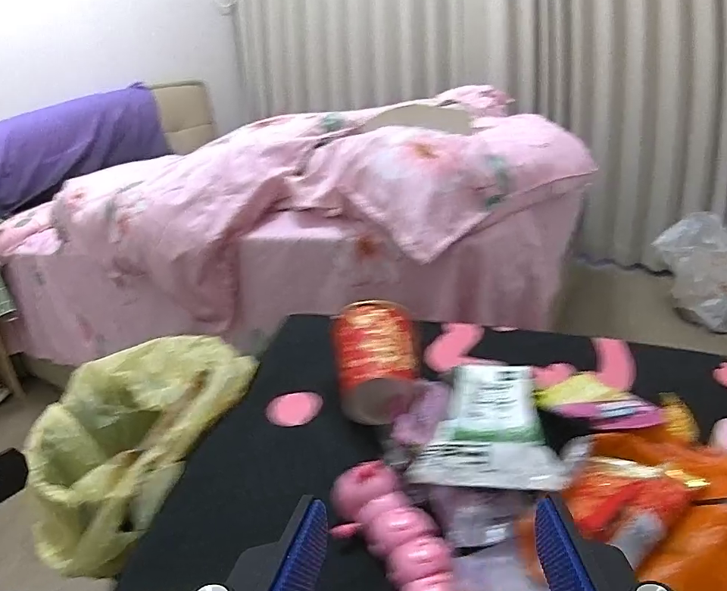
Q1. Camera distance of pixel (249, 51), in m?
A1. About 2.67 m

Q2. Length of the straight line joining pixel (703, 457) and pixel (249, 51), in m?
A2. About 3.13 m

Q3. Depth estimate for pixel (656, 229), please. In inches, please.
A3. About 76 in

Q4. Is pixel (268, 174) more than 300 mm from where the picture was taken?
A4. Yes

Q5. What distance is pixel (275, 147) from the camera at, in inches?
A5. About 29 in

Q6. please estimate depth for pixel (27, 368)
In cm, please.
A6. About 152 cm

